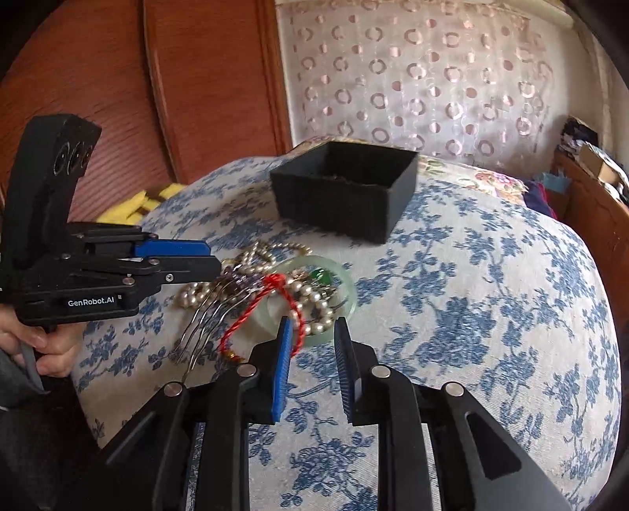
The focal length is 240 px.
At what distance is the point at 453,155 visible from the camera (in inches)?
64.82

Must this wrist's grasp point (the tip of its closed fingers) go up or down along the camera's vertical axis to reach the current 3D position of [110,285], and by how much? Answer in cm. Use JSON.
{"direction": "up", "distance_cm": 2.7}

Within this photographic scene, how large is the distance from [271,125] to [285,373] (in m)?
1.443

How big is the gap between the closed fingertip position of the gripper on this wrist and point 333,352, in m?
0.030

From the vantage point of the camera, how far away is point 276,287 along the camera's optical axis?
0.165 m

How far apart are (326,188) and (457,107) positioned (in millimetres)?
1998

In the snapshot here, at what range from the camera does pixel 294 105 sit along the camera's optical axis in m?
2.001

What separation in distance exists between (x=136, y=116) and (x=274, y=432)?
3.330 feet

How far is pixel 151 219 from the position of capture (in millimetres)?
334

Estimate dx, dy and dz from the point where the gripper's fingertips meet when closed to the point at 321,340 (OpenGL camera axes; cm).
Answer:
(0.4, -1.2, -2.4)

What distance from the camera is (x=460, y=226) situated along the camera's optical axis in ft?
0.751

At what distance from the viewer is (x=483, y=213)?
24.5 centimetres

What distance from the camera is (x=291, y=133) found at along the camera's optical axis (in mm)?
2229

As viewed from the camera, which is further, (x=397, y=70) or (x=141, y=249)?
(x=397, y=70)

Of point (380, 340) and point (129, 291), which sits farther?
point (380, 340)

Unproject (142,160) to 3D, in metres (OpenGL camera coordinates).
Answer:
(-0.648, 0.395, -0.685)

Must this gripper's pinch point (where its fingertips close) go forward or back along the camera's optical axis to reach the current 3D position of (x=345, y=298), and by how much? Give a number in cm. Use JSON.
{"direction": "forward", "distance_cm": 4.9}

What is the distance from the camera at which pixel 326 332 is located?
153 millimetres

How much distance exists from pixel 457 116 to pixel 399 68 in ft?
1.971

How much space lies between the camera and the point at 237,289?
0.183m

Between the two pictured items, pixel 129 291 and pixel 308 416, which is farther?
pixel 308 416

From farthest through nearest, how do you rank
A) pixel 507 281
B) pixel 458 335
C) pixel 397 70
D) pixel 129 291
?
pixel 397 70, pixel 507 281, pixel 458 335, pixel 129 291

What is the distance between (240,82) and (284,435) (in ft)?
4.367

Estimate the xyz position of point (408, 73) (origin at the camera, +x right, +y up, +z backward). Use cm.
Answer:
(75.8, 152.9, -136.5)

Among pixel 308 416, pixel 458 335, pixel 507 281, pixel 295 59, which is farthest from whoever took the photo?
pixel 295 59

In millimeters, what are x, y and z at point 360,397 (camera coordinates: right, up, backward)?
(15, -44, -71)

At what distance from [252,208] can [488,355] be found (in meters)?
0.297
